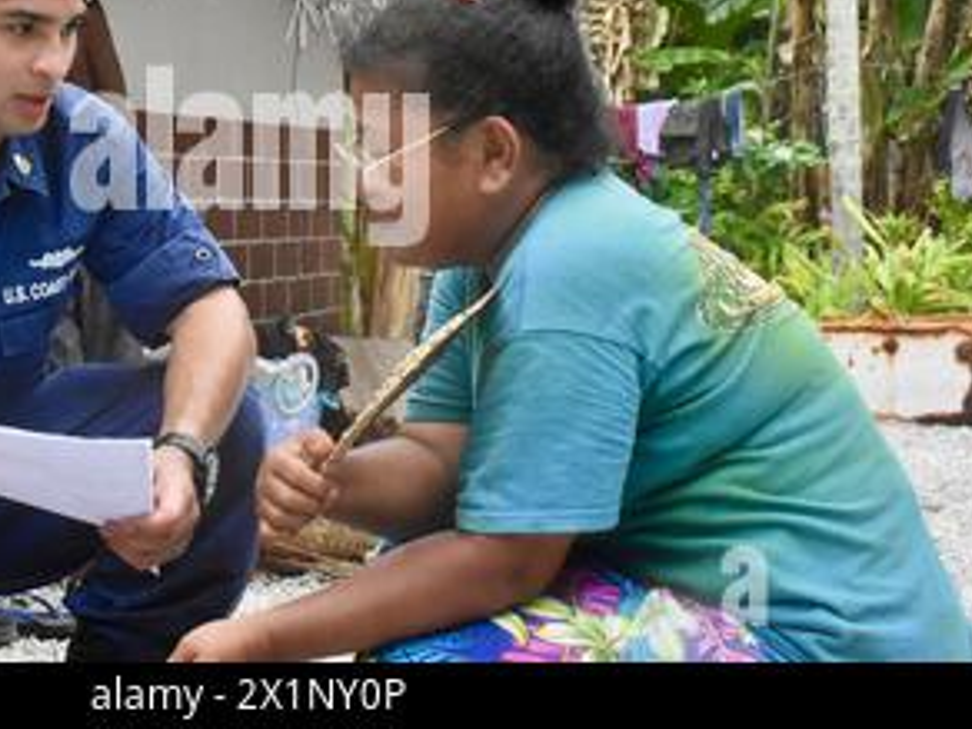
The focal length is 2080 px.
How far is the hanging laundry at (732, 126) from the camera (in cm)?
1018.8
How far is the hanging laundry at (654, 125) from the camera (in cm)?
965.6
